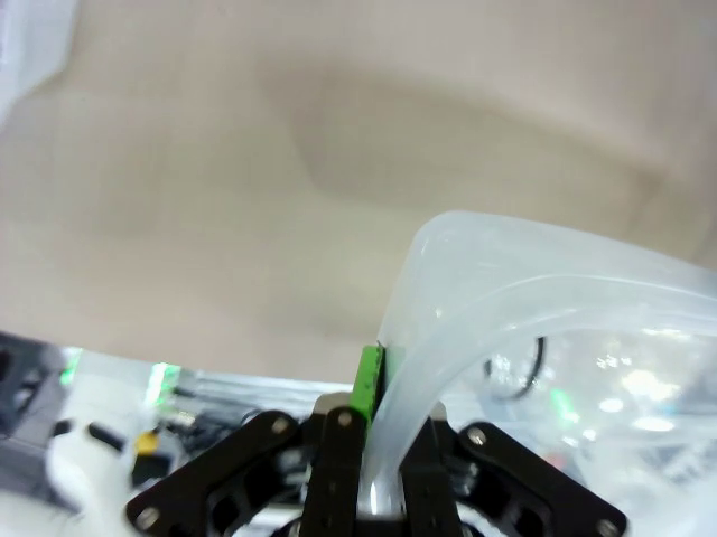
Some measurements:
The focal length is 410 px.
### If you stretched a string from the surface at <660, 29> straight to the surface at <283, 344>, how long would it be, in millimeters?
445 mm

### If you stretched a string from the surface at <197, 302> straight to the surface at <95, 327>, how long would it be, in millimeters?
126 mm

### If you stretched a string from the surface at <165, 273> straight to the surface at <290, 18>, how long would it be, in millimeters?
225 mm

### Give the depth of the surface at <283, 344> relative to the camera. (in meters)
Close to 0.379 m.

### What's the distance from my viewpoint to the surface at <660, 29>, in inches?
It's about 8.6 in away.

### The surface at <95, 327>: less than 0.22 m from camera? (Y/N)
N.

